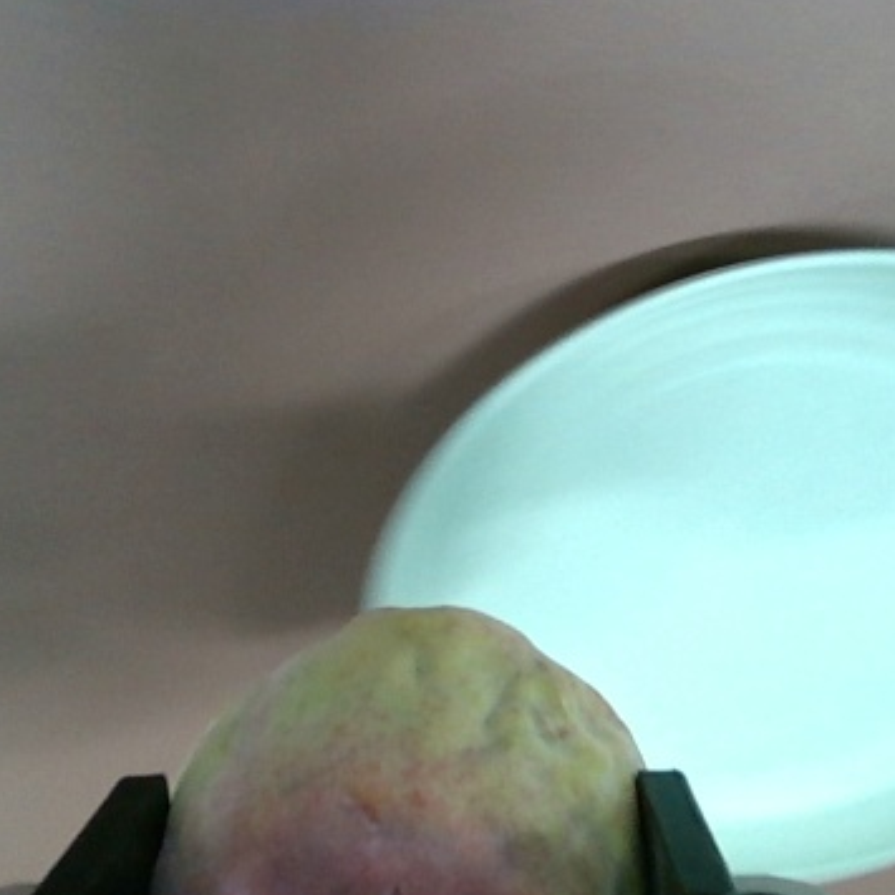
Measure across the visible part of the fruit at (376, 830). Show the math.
Actual size ≈ 6.6 cm
Edges: (170, 830), (636, 830)
Size in pixels = 636 − 170 = 466 px
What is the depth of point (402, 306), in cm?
24.2
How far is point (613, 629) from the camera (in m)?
0.29
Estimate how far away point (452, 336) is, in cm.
24.6
